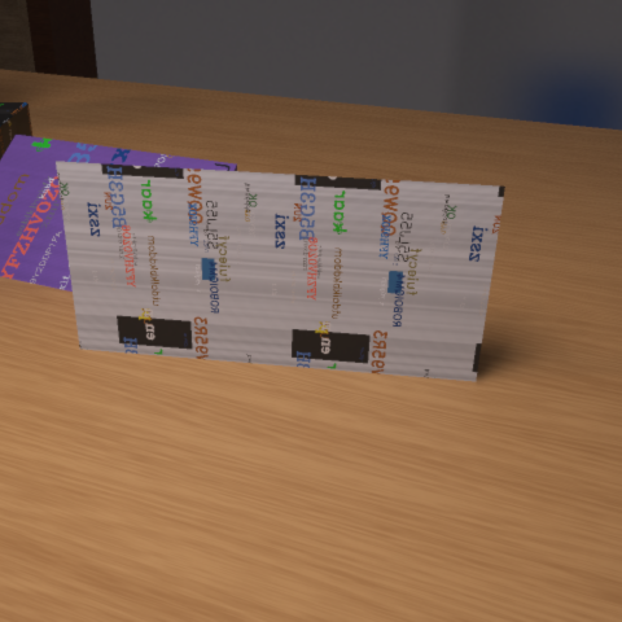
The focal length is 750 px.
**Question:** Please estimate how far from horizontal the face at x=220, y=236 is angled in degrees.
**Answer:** 90

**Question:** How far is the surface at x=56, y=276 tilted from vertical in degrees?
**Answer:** 53

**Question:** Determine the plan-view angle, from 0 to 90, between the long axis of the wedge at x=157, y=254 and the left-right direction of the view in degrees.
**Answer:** 6

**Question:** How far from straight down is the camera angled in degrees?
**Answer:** 63

